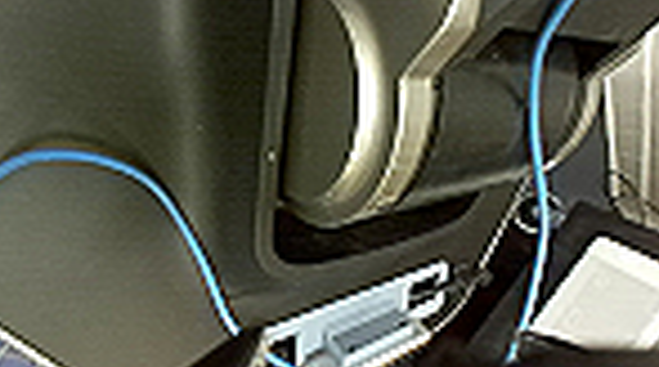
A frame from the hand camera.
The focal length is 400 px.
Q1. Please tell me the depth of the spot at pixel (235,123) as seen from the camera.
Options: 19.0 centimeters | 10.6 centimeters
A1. 19.0 centimeters

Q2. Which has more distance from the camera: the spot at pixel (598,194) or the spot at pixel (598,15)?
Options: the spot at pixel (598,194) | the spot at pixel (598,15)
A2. the spot at pixel (598,194)

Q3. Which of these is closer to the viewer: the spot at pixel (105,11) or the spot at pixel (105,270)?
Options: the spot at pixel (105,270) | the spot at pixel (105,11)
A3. the spot at pixel (105,11)

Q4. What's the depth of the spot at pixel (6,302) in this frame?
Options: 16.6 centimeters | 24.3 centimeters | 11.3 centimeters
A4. 16.6 centimeters

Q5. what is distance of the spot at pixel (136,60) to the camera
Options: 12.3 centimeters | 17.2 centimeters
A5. 17.2 centimeters

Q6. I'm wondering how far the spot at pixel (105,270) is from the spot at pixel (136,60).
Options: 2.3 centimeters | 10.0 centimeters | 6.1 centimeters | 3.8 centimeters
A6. 10.0 centimeters

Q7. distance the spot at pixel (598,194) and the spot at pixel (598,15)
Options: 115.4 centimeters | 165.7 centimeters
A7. 165.7 centimeters

